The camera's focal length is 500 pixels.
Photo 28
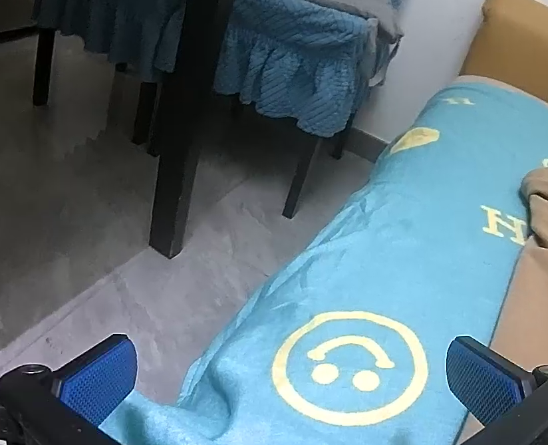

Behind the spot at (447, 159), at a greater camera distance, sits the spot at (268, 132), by 32 inches.
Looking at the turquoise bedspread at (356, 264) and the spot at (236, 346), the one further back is the turquoise bedspread at (356, 264).
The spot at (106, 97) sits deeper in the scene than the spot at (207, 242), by 14 inches.
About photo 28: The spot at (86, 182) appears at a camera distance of 36 inches.
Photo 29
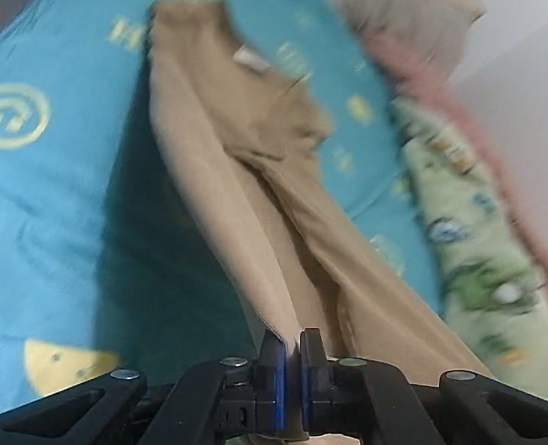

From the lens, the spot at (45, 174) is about 15 inches away.
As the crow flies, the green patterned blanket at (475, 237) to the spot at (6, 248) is 30 inches.
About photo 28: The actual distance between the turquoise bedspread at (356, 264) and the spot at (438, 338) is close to 3 inches.
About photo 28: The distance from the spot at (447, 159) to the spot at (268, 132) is 34 inches.
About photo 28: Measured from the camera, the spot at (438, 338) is 10 inches away.
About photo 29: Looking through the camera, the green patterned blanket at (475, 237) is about 34 inches away.
